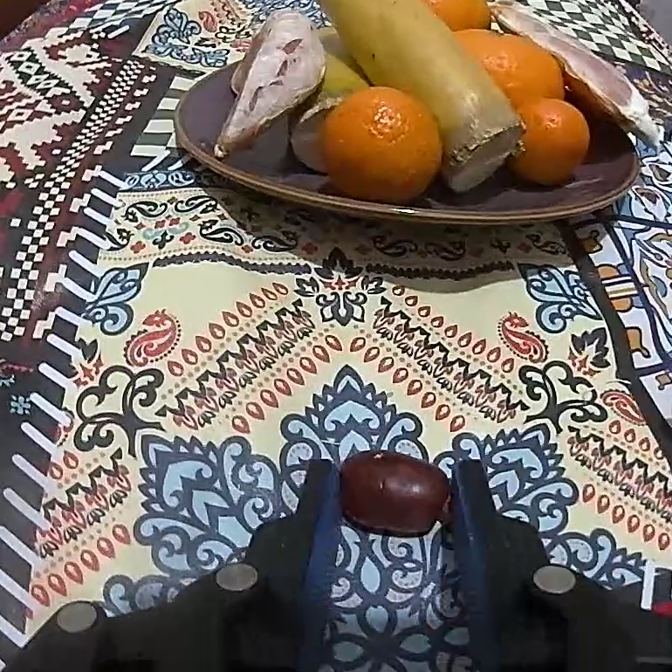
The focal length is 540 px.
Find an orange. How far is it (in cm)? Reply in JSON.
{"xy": [380, 143], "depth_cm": 14.4}
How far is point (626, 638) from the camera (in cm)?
6.3
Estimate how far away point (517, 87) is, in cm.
18.9
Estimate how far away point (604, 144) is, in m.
0.212
